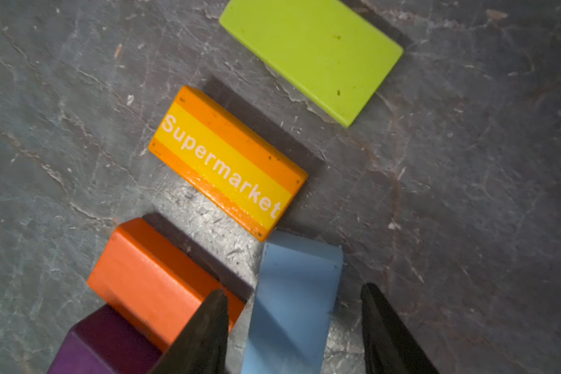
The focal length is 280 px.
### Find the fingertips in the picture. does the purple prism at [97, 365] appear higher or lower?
In the picture, the purple prism at [97, 365] appears lower than the fingertips.

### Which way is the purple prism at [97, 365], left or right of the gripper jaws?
Confirmed: left.

